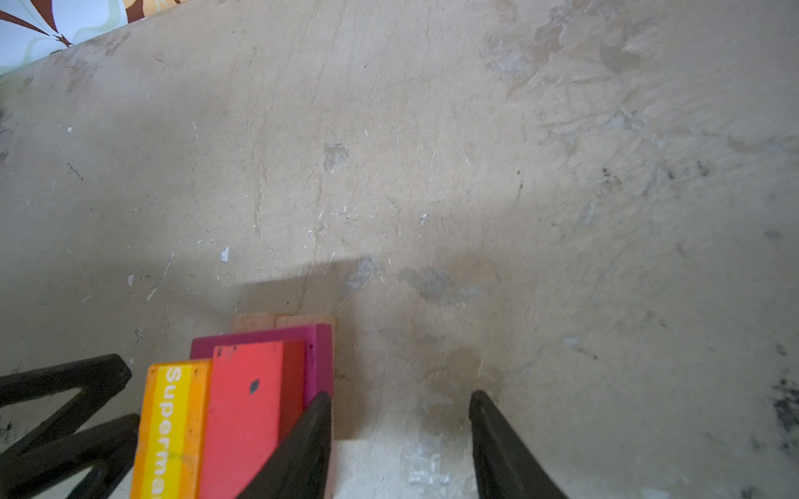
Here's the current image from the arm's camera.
Question: Which side of the red block near (256, 373) are the jaws on in the picture, left or right?
Answer: right

Question: Moving left or right — which one takes the gripper away from the orange block near (176, 389)?
Answer: right

